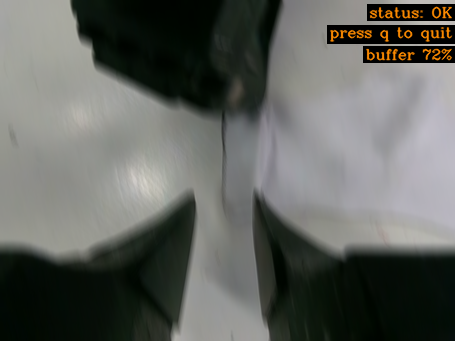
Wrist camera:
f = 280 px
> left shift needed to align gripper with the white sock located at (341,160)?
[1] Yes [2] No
[2] No
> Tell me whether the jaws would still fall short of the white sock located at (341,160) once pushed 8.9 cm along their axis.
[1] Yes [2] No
[2] No
